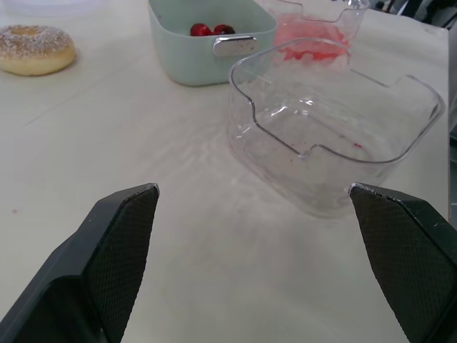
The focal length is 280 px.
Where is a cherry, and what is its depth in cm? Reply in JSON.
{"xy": [198, 30], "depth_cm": 39.4}
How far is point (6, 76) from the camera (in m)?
0.313
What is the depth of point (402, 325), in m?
0.073
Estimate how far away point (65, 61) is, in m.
0.332
